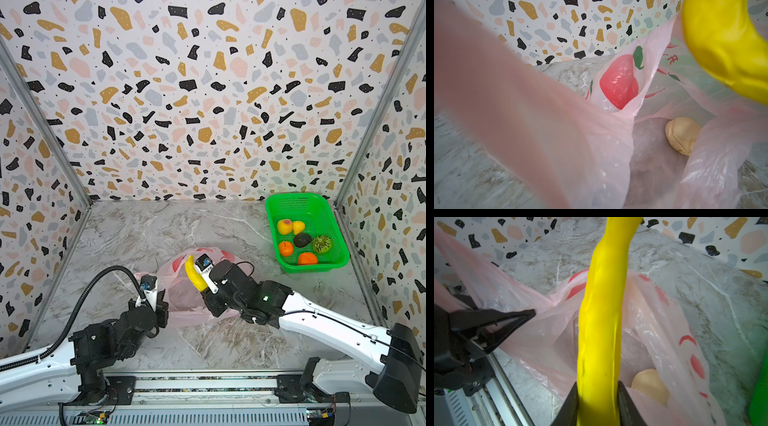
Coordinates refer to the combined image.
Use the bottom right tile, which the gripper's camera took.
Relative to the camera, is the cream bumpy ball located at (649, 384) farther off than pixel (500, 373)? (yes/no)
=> no
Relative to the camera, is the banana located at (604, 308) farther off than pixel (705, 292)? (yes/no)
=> no
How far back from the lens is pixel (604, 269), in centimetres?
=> 8
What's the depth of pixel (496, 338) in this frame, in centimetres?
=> 16
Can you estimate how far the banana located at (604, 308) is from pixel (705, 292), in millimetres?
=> 442
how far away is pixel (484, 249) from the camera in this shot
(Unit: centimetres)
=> 46
